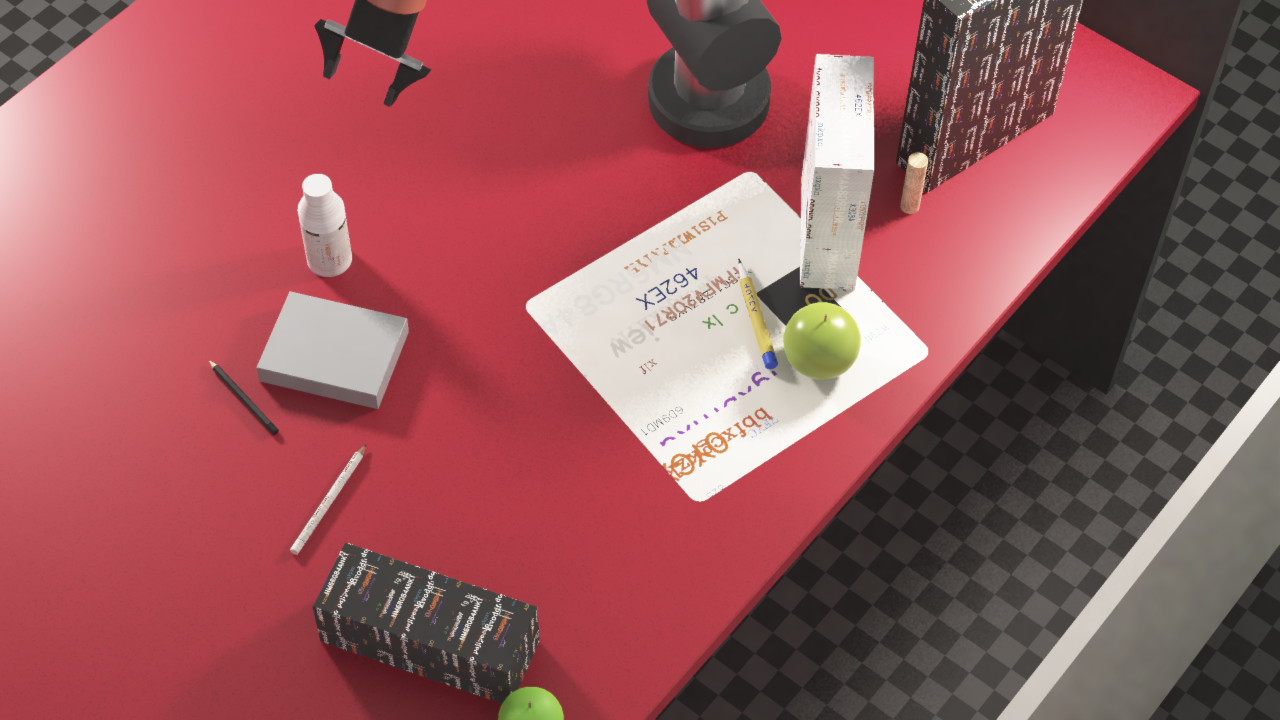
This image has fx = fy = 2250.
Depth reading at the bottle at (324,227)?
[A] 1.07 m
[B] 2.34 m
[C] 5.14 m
[B] 2.34 m
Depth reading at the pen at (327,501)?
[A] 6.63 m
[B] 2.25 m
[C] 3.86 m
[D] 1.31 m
[B] 2.25 m
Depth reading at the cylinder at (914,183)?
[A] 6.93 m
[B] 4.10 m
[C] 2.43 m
[C] 2.43 m
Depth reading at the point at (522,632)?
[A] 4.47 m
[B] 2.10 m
[B] 2.10 m
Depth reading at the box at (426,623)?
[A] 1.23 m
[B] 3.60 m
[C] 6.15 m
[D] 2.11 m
[D] 2.11 m
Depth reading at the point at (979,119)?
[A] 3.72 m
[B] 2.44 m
[B] 2.44 m
